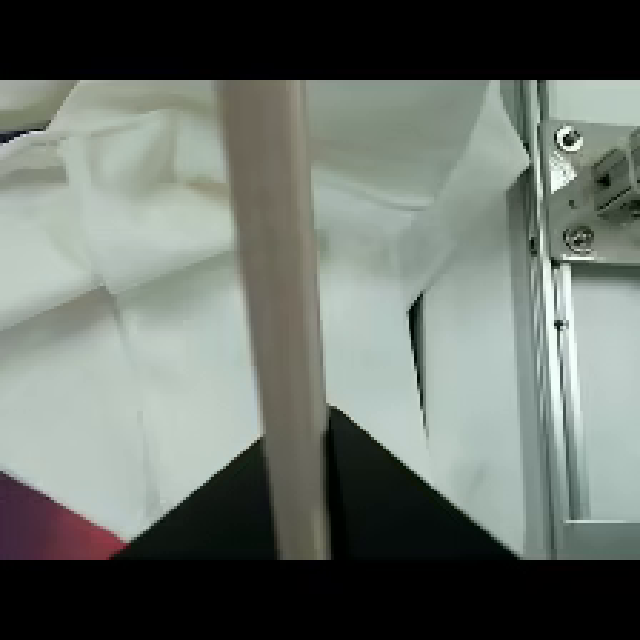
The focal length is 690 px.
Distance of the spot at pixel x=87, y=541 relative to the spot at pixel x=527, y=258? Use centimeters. 31.0 cm
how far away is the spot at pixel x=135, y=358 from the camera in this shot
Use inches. 15.0 in
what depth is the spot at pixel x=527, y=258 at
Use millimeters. 438 mm
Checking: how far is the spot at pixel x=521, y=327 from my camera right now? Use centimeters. 42.7 cm
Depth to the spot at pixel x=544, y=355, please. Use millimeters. 420 mm
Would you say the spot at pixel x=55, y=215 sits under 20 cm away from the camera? no
